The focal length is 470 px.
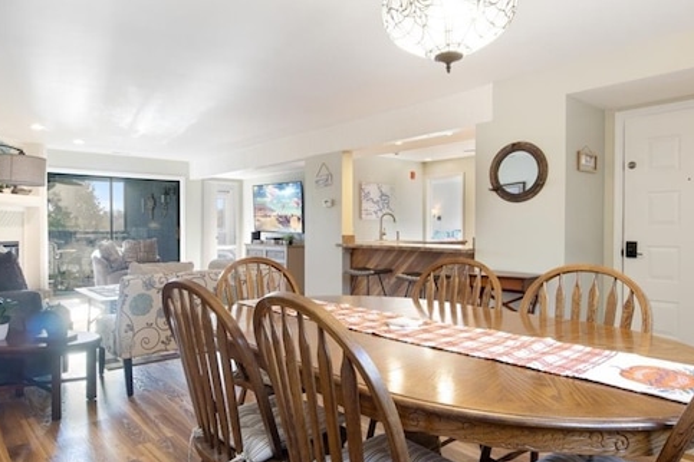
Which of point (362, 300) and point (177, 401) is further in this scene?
point (177, 401)

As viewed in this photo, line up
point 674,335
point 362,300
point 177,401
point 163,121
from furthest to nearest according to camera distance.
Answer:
point 163,121 → point 674,335 → point 177,401 → point 362,300

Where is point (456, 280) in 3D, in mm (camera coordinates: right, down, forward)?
(565, 259, 2470)

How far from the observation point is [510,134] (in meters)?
4.00

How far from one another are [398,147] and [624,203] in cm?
241

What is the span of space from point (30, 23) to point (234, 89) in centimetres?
167

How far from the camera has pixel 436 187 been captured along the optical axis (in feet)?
26.7

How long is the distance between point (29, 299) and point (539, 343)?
10.7ft

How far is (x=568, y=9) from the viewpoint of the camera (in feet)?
8.96

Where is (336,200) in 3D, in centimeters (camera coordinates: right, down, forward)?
(-13, -37, 559)

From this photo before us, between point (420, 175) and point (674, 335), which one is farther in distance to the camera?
point (420, 175)

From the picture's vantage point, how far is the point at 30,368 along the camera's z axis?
323cm

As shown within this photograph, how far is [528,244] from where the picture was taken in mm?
3912

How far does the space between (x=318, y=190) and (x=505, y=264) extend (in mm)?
2613

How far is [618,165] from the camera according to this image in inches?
159

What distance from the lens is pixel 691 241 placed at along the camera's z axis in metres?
3.67

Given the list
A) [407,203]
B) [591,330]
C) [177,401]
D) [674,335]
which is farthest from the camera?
[407,203]

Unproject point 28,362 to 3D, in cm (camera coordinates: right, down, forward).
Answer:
(-225, 93, 320)

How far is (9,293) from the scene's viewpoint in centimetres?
313

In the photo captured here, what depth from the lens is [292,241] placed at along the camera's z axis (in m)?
7.80

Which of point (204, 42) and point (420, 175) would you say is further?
point (420, 175)

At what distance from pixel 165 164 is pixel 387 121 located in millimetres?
4790

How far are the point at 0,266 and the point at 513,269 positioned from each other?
4017 millimetres
